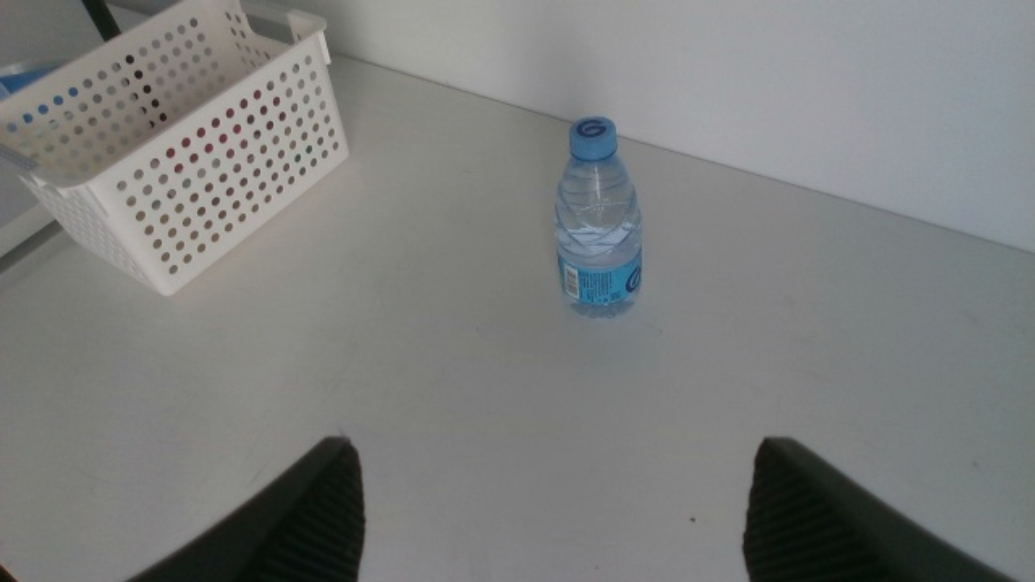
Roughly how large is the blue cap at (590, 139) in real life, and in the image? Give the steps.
Real size ≈ 3.0 cm
Endpoints: (570, 139), (615, 139)
Size in the image = 615 − 570 = 45 px
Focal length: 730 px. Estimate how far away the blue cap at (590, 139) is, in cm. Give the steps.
Depth = focal length × real size ÷ size in the image = 730 × 3.0 ÷ 45 = 48.7 cm
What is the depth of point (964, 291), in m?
0.564
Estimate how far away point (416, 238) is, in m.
0.683
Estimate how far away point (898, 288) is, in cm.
57.5
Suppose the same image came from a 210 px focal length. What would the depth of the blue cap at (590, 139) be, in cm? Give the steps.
Depth = focal length × real size ÷ size in the image = 210 × 3.0 ÷ 45 = 14.0 cm
